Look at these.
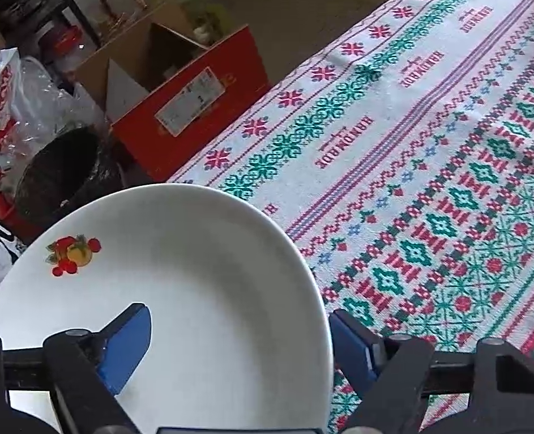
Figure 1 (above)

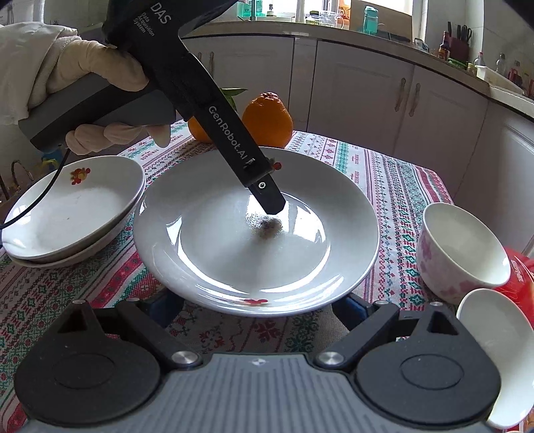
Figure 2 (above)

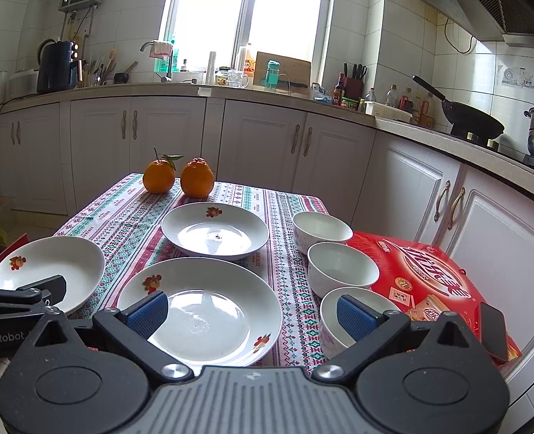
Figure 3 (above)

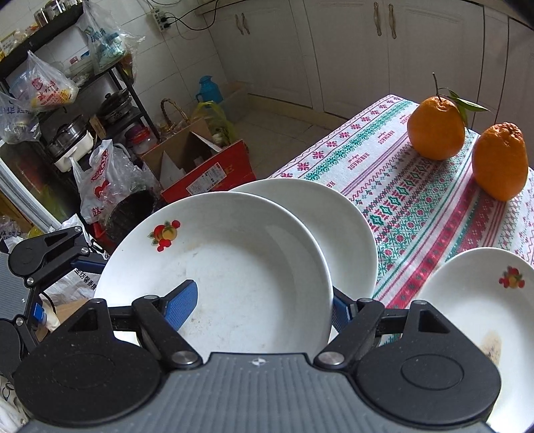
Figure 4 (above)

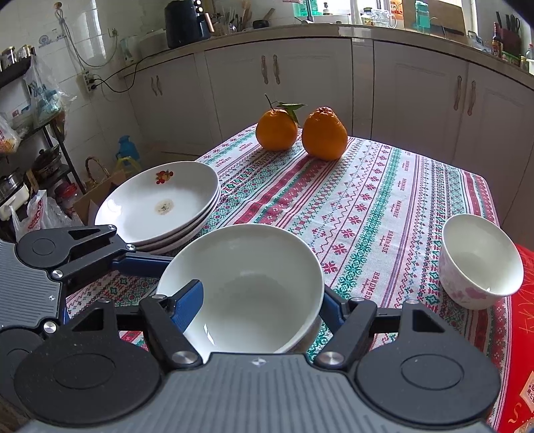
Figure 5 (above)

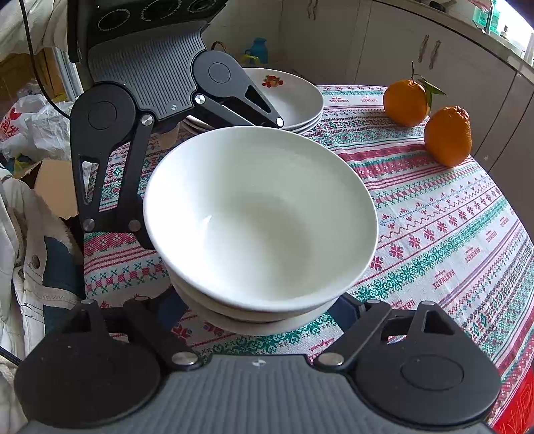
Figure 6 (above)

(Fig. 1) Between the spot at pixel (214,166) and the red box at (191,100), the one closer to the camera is the spot at pixel (214,166).
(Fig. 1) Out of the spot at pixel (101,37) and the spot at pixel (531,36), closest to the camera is the spot at pixel (531,36).
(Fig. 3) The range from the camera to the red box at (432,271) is 50.0 cm.
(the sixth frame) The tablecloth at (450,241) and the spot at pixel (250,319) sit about 25.4 cm from each other.
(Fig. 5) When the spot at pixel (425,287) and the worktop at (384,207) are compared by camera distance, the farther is the worktop at (384,207).
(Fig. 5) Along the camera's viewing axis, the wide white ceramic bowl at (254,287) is 16.5 cm out.
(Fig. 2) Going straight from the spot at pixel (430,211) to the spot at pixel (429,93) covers 85.5 cm.
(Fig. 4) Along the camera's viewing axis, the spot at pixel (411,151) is 27.1 cm out.
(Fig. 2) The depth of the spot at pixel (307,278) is 14.8 cm.
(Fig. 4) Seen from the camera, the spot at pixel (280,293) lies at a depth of 14.7 cm.
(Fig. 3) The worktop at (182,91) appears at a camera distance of 104.6 cm.
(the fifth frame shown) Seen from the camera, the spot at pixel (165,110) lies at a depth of 144.1 cm.
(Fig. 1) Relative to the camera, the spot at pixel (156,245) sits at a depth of 17.7 cm.
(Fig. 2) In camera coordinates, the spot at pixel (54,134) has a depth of 12.9 cm.
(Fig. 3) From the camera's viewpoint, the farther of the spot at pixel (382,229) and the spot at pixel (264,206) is the spot at pixel (382,229).
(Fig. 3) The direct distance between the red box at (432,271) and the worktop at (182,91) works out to 115.1 cm.
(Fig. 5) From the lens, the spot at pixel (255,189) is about 37.2 cm away.
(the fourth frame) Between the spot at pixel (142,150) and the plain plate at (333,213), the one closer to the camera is the plain plate at (333,213).
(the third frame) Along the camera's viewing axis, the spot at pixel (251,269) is 39.6 cm out.
